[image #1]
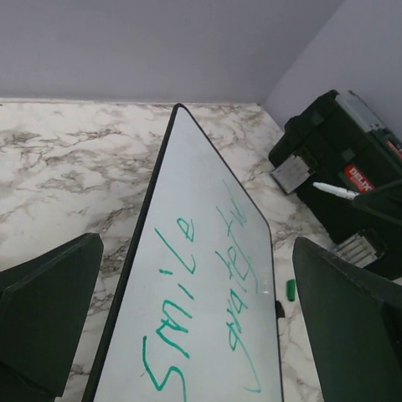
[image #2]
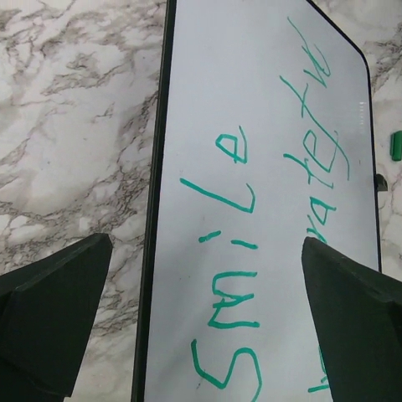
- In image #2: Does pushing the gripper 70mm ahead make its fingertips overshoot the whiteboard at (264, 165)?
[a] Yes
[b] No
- b
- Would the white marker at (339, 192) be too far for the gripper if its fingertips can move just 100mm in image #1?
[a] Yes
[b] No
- a
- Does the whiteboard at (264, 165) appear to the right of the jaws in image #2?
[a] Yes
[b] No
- a
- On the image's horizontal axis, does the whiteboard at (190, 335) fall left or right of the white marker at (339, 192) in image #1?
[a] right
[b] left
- b
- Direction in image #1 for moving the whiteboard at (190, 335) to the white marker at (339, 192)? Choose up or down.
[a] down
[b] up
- b
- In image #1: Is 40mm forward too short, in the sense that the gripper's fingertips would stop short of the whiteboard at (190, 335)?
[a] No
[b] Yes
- a
